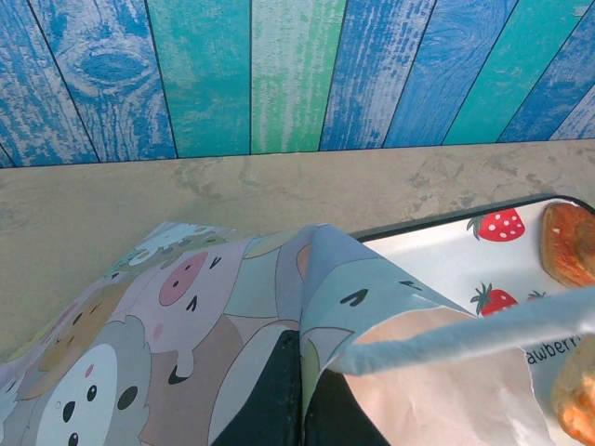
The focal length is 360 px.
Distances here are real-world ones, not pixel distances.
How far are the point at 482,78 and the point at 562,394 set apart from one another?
36.4 centimetres

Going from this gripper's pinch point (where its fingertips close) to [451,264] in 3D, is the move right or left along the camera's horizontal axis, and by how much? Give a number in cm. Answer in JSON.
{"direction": "right", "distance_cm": 16.8}

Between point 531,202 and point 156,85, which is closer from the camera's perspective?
point 156,85

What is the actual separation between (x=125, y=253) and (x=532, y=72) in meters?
0.54

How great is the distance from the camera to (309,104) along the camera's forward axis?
0.45 metres

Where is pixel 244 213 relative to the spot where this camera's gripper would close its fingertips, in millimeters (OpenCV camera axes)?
(-63, -45, 320)

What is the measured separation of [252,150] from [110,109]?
17.3 centimetres

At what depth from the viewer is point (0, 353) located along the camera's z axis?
12.01 inches

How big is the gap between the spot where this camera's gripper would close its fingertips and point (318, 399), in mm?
35

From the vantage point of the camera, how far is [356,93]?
444 millimetres

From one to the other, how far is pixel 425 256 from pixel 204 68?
31.6 cm

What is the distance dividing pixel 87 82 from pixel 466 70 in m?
0.43

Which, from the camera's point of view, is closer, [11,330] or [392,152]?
[11,330]

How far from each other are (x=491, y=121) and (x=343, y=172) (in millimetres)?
241

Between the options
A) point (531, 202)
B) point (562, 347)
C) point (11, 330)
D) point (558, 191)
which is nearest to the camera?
point (11, 330)

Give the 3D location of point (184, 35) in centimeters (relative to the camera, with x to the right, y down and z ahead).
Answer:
(-11.3, -18.5, 35.4)

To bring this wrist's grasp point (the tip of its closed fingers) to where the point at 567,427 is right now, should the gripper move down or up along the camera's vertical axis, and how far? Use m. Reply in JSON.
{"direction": "down", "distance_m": 0.134}

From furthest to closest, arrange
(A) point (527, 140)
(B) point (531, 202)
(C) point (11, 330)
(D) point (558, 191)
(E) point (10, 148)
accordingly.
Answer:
1. (A) point (527, 140)
2. (D) point (558, 191)
3. (B) point (531, 202)
4. (E) point (10, 148)
5. (C) point (11, 330)

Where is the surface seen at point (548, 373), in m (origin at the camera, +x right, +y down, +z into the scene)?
(0.239, 0.144, 0.344)

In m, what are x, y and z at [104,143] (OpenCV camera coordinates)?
(-0.235, -0.097, 0.435)

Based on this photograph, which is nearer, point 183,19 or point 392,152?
point 183,19

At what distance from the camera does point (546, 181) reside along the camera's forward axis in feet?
1.64

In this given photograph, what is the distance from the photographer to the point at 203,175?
17.34 inches

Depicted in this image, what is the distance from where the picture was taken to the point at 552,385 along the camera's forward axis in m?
0.33

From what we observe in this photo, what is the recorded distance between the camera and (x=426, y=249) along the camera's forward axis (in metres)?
0.41

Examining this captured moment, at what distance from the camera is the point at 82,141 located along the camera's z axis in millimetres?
427

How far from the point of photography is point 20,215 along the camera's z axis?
38.2 centimetres
